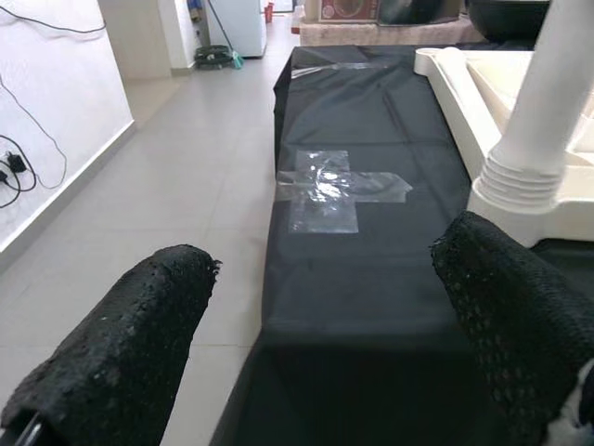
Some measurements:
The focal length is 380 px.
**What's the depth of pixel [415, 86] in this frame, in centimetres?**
63 centimetres

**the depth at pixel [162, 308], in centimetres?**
7 centimetres

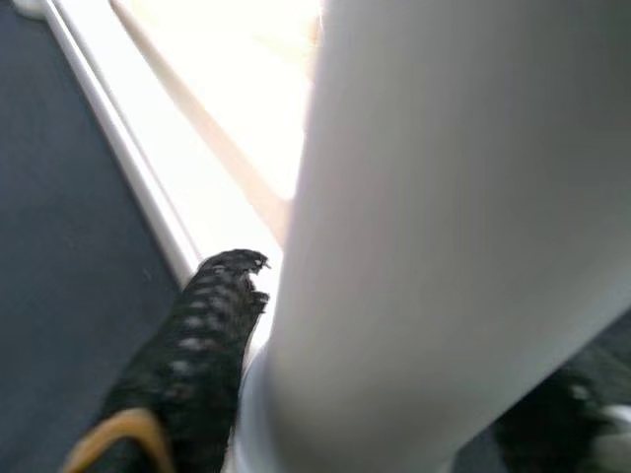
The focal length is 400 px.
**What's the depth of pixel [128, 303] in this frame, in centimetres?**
18 centimetres

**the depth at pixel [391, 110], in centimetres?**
5 centimetres

